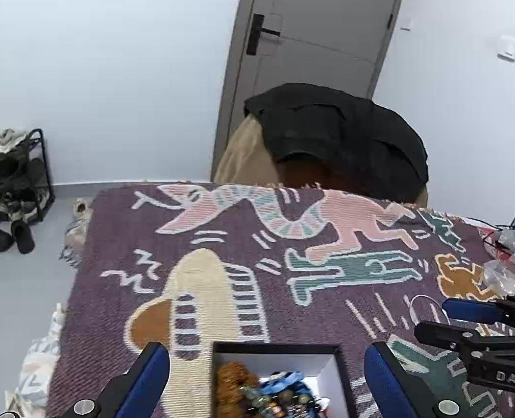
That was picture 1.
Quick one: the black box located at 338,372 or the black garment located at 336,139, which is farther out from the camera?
the black garment

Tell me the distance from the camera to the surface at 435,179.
47.4 in

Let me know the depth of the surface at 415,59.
51.0 in

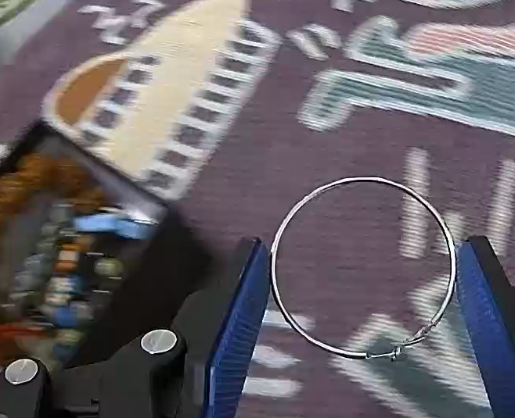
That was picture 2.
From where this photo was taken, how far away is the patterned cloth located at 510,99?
9.3 in

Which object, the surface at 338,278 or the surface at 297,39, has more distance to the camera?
the surface at 297,39

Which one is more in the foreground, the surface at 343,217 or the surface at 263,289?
the surface at 263,289

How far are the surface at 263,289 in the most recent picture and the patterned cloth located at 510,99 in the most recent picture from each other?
7.8 in

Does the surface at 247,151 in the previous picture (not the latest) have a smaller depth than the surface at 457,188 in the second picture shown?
no

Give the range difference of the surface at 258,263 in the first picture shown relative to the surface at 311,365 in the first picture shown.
5.8 in

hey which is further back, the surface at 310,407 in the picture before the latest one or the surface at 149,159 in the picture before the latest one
the surface at 149,159 in the picture before the latest one

